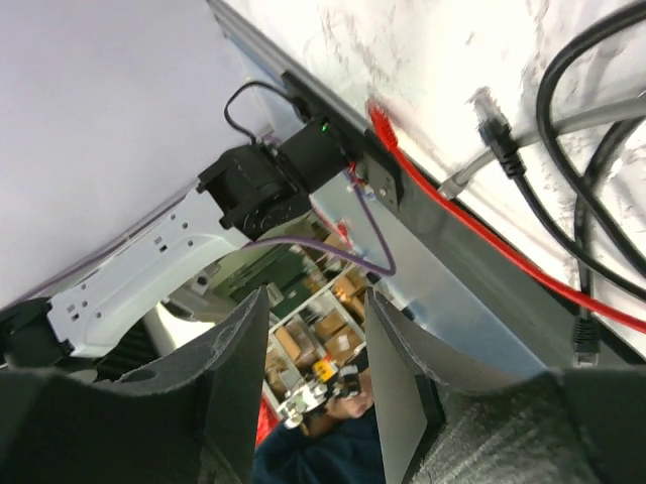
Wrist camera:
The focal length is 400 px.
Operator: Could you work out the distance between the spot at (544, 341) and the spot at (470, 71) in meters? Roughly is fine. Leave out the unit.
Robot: 0.25
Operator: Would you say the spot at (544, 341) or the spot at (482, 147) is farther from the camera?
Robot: spot at (544, 341)
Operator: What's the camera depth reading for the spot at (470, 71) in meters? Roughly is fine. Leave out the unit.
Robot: 0.20
